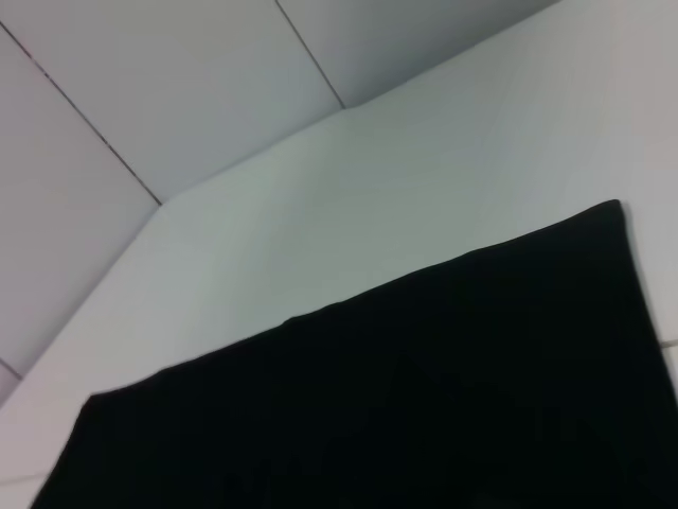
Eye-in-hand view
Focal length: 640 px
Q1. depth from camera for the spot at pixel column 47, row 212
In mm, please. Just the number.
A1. 960

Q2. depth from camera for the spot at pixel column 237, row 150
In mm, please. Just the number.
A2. 1036

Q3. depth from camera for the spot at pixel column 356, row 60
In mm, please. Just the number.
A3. 897

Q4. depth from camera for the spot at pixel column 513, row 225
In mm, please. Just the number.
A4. 470

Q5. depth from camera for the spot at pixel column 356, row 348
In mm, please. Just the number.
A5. 442

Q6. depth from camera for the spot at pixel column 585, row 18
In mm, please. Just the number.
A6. 689

